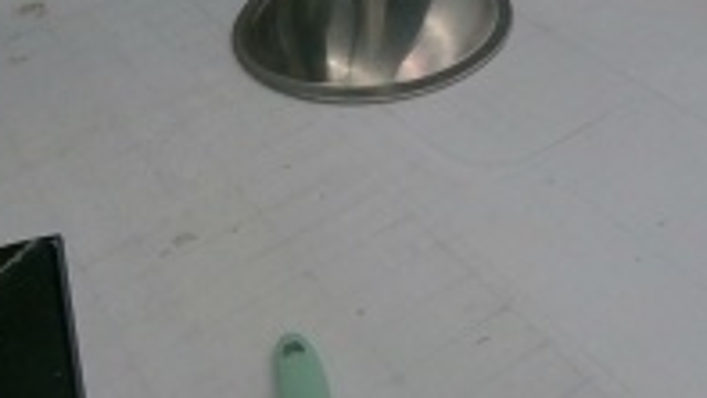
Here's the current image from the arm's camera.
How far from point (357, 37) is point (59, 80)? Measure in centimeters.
15.7 centimeters

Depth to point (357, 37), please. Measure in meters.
0.397 meters

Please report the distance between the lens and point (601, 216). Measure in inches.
11.7 inches

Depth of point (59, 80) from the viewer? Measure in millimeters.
411 millimeters

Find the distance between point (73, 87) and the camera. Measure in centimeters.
40.4 centimeters

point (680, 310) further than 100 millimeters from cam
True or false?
true

